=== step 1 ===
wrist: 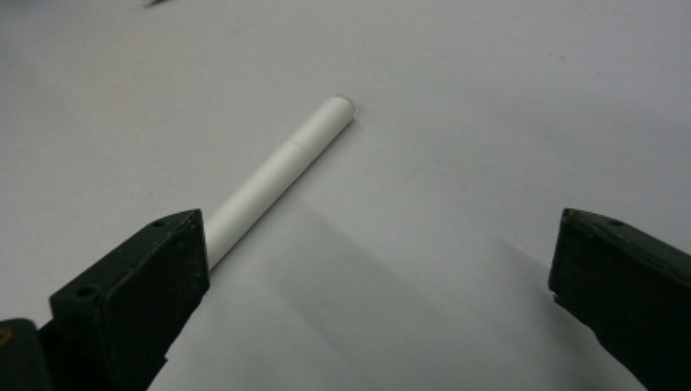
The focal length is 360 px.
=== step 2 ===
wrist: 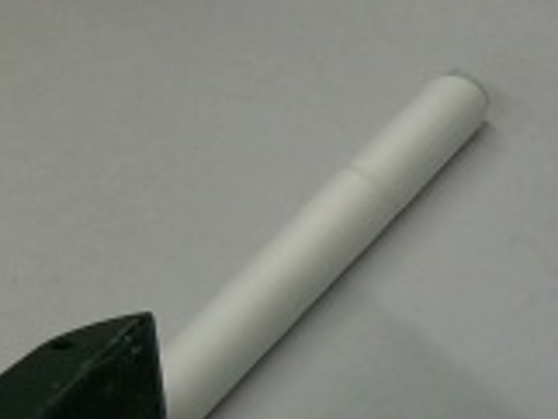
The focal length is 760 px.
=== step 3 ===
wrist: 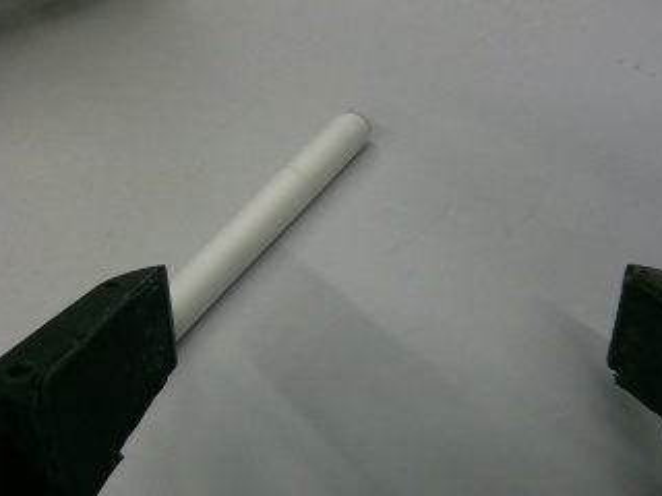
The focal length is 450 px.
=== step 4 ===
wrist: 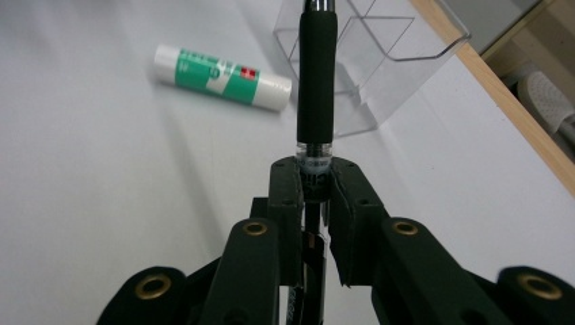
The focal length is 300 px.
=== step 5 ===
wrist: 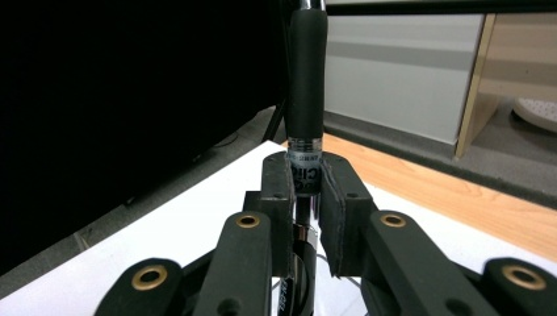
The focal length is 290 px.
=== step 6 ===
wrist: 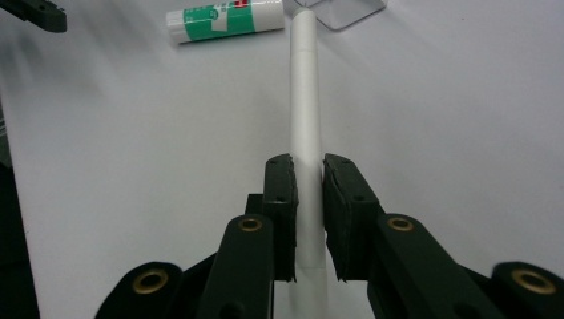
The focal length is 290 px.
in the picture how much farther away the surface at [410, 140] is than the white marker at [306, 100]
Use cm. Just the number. 8.3
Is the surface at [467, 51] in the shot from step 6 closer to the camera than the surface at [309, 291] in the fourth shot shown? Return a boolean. false
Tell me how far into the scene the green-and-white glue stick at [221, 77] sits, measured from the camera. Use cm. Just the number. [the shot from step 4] 20.5
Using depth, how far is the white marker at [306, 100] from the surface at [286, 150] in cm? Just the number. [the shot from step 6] 8.9
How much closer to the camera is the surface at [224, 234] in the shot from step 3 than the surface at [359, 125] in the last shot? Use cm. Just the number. 5.9
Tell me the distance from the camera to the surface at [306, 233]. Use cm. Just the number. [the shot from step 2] 13.7
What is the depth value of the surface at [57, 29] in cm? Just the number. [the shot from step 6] 19.3
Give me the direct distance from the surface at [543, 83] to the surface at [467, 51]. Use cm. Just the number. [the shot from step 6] 5.2
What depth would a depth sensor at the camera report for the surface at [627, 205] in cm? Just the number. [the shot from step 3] 11.9
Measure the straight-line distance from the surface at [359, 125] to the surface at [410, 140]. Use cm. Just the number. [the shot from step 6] 3.3
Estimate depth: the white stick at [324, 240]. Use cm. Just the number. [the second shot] 13.7
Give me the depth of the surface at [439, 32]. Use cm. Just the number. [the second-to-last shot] 112.1
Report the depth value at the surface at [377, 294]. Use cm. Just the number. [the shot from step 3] 12.1
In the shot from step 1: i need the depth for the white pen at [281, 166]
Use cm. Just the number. 13.5
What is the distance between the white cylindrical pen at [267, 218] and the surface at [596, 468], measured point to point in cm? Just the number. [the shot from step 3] 10.3
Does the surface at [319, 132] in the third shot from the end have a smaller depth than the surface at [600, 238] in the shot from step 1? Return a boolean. false
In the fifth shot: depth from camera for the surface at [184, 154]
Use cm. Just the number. 136.5
